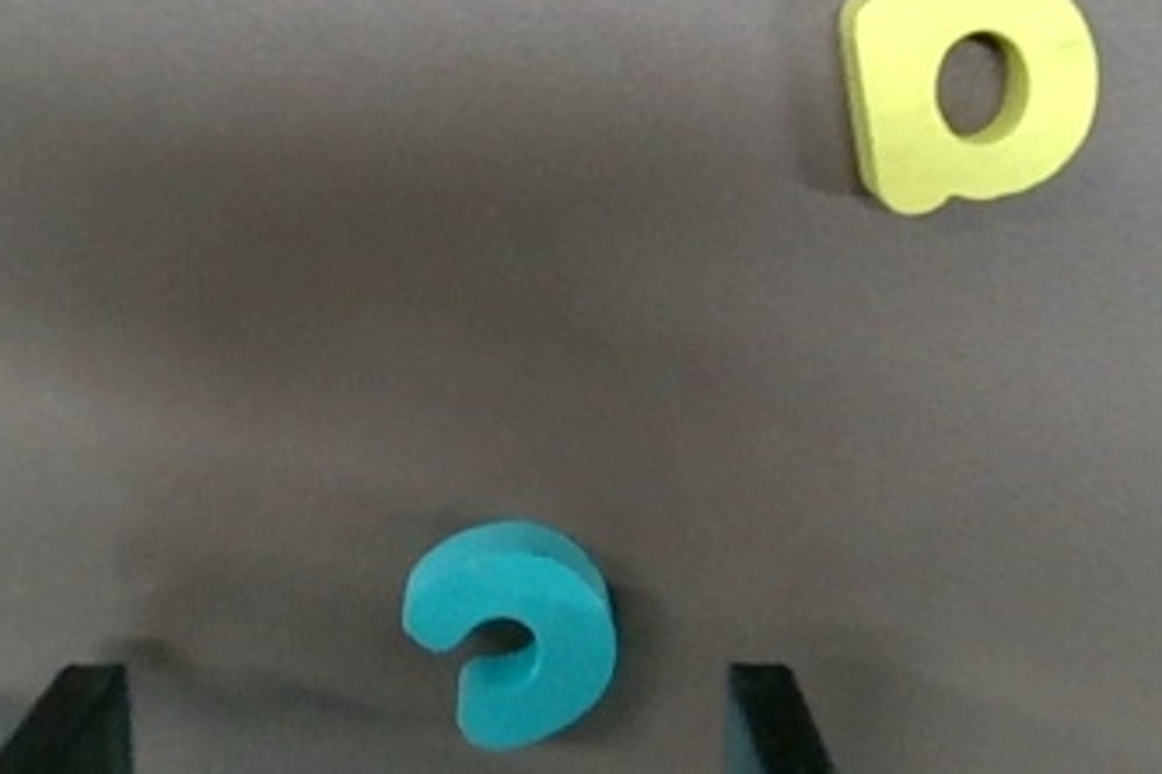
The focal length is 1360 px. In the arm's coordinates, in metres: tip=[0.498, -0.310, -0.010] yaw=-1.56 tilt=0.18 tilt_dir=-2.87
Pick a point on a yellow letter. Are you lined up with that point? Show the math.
Yellow letter: at (915, 159)
Going straight down, the gripper lands at: (426, 721)
Error right in the picture: about 0.054 m
Error up in the picture: about 0.069 m
Picture right, in the arm's axes = (cos(yaw), sin(yaw)) = (cos(-1.56), sin(-1.56)) = (0.011, -1.000)
Picture up, in the arm's axes = (-sin(yaw), cos(yaw)) = (1.000, 0.011)
Move = error right * picture right + error up * picture up = 0.054 * (0.011, -1.000) + 0.069 * (1.000, 0.011) = (0.070, -0.053) m
New position = tip + move = (0.498, -0.310) + (0.070, -0.053) = (0.568, -0.363) m
Distance to move = sqrt(0.070^2 + (-0.053)^2) = 0.088 m
Lined up (within 0.02 m)? 0.088 >= 0.02, so no
